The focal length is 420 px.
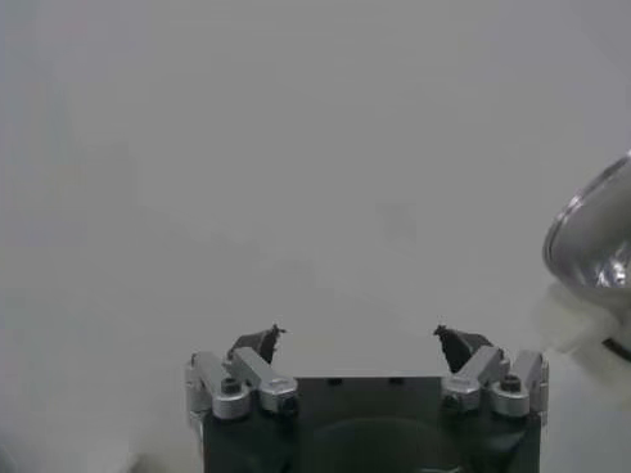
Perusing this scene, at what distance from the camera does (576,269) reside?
35.7 cm

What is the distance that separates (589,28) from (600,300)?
0.405 m

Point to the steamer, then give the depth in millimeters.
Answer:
(593,252), 381 millimeters

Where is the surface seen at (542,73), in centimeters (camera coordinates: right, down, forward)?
(28.4, -20.3, 51.1)

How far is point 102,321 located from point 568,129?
2.247 feet

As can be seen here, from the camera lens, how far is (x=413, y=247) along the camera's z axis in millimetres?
557

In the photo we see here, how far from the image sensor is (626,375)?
0.290 metres

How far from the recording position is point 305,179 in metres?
0.553

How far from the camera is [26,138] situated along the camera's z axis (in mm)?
578

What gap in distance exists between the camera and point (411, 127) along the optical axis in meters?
0.532

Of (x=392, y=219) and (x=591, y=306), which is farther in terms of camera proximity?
(x=392, y=219)

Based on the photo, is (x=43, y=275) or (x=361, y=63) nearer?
(x=361, y=63)

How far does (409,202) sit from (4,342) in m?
0.621

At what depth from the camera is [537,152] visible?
52.6 centimetres

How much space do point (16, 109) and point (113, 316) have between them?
30.3 centimetres

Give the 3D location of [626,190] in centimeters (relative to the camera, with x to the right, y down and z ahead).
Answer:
(30.2, -4.4, 39.2)

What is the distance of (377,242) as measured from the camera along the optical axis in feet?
1.836

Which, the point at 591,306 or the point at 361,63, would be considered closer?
the point at 591,306
